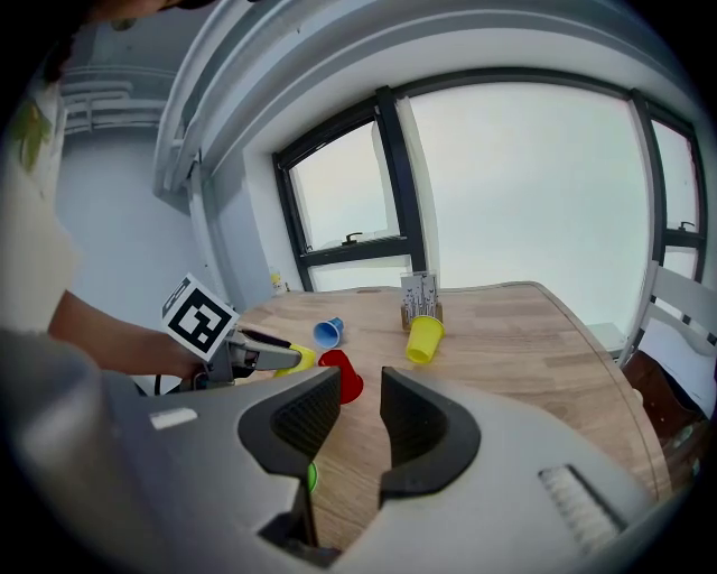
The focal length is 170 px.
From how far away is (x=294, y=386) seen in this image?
7.5 centimetres

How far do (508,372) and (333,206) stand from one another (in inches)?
47.54

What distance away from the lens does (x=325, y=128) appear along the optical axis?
0.828 metres

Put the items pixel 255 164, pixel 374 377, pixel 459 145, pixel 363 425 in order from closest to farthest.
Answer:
1. pixel 363 425
2. pixel 374 377
3. pixel 459 145
4. pixel 255 164

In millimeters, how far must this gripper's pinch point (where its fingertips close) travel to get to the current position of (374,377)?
228

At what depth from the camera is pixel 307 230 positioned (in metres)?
1.253

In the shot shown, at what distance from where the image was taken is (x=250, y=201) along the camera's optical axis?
949 mm

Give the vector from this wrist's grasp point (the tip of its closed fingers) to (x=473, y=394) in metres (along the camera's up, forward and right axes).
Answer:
(0.001, -0.044, 0.060)

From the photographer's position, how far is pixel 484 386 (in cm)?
21.1

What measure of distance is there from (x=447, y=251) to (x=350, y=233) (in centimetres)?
63.0

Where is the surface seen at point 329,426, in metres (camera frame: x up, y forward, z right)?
(-0.094, 0.090, -0.021)

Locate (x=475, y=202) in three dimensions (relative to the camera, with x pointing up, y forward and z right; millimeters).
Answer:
(412, 705, 572)

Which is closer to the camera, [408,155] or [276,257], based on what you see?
[408,155]

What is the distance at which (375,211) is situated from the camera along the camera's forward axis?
98.0 cm

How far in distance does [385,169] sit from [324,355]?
0.968 m

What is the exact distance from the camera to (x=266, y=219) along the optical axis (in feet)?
3.432

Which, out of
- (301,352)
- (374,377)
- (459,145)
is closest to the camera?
(301,352)

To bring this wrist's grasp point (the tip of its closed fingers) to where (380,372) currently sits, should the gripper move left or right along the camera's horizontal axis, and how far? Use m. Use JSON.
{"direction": "right", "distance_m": 0.043}

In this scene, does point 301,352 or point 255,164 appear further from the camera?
point 255,164

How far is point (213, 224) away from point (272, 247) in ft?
2.865

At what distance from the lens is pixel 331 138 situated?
849 millimetres

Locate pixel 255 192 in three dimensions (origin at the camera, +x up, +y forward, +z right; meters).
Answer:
(0.632, 0.964, -0.728)

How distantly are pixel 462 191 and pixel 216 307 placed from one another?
100.6 centimetres

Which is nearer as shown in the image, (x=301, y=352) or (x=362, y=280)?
(x=301, y=352)

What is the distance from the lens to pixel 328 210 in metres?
1.124

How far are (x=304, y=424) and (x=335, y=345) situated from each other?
0.353m

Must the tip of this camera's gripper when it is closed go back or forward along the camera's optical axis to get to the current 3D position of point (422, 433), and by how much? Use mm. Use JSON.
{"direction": "back", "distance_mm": 44}
